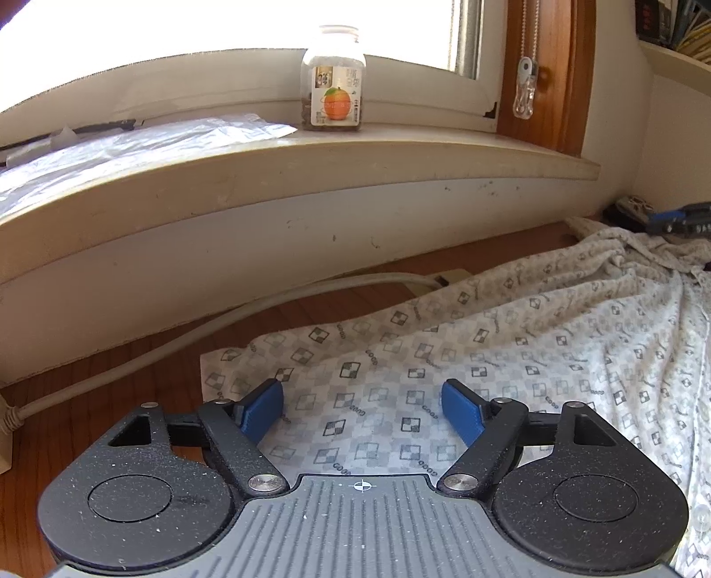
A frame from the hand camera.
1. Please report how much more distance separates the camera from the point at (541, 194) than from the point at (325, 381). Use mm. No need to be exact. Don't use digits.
Two hundred twenty-three millimetres
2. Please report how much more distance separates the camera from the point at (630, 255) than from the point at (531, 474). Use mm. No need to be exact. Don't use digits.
Two hundred sixty-five millimetres
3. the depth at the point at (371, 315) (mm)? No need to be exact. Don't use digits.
Two hundred two millimetres
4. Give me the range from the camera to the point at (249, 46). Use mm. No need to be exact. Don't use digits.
Two hundred twenty-six millimetres
